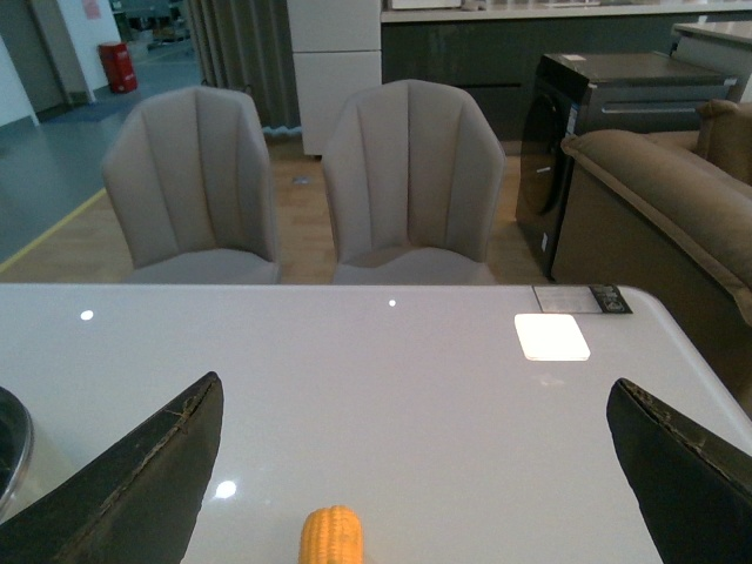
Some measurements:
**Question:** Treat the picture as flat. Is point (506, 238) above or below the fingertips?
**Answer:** above

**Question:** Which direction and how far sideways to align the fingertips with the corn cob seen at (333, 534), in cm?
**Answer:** 4.3 centimeters to the left

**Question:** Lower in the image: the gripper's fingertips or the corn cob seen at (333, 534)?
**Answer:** the corn cob seen at (333, 534)

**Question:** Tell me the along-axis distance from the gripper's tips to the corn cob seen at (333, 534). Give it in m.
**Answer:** 0.146 meters

